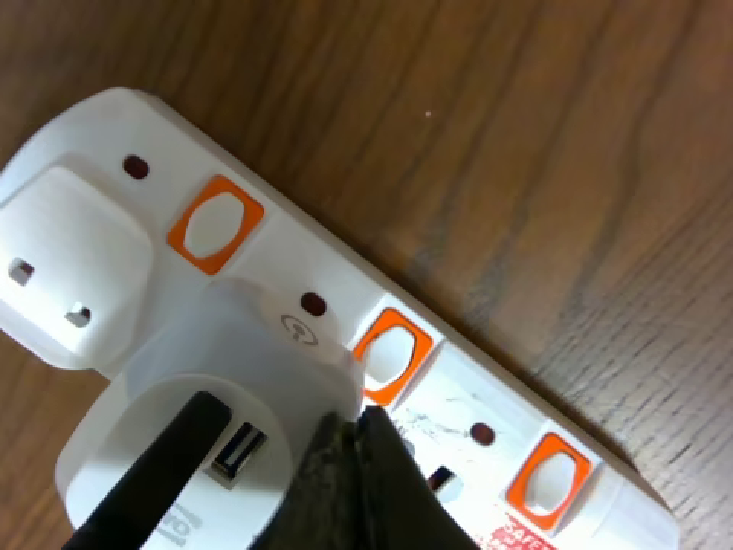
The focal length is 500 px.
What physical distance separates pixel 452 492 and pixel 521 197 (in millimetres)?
81

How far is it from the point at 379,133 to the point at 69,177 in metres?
0.079

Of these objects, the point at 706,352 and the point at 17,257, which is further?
the point at 706,352

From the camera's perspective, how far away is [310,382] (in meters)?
0.096

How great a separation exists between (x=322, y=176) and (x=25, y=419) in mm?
134

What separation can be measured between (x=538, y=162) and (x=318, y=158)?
0.196ft

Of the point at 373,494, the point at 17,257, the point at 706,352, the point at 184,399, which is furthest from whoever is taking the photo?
the point at 706,352

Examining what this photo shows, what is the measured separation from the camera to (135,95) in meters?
0.119

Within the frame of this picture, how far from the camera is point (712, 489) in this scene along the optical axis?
0.154 meters

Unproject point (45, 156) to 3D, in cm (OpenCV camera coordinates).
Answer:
(-7.8, -2.9, 11.4)

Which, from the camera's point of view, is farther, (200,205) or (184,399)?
(200,205)

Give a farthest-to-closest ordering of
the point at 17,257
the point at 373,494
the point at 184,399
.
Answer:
the point at 17,257 > the point at 184,399 > the point at 373,494

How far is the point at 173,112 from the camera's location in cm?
13.0

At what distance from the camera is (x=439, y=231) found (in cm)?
14.1

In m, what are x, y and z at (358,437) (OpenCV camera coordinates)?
(-0.002, 0.029, 0.088)

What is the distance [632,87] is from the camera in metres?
0.130

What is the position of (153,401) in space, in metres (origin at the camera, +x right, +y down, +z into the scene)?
(-0.040, 0.024, 0.091)

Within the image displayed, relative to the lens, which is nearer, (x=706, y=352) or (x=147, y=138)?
(x=147, y=138)

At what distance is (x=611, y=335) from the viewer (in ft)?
0.476

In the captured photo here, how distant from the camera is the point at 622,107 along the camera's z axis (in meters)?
0.132

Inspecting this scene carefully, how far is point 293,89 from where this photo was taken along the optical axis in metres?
0.135

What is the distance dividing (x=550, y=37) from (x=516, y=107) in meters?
0.019
